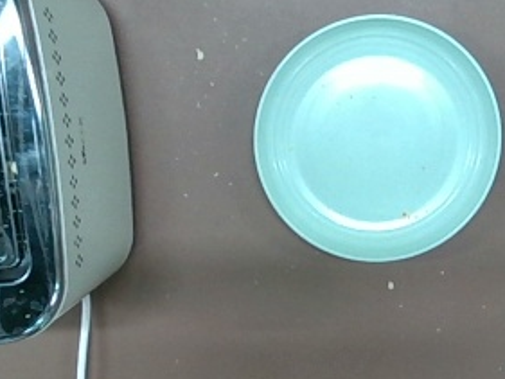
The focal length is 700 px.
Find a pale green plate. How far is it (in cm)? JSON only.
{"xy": [378, 137], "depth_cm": 57.6}
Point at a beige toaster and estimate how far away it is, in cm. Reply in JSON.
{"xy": [87, 126], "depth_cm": 48.1}
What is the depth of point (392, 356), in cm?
61.6
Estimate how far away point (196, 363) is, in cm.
62.4
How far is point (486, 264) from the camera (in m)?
0.599
